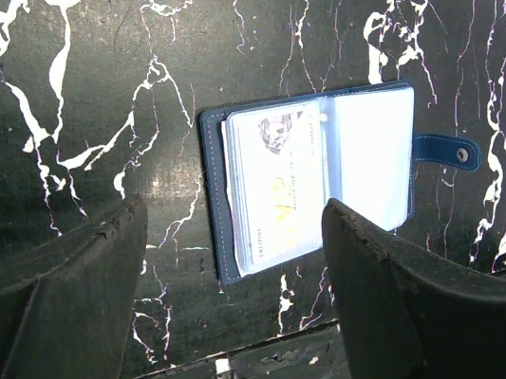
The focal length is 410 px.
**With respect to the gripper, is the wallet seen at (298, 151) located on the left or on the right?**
right

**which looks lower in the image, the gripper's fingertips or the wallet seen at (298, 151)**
The gripper's fingertips.

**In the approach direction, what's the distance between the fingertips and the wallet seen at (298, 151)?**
Approximately 0.075 meters.

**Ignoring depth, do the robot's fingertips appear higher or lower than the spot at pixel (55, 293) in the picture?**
Higher.

